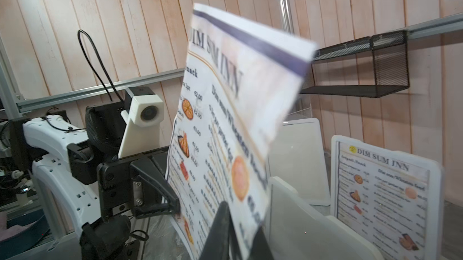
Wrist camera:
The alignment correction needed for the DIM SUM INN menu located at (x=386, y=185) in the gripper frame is 231 millimeters to the right and 147 millimeters down.
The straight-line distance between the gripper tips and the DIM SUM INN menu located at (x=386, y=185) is 310 millimeters.
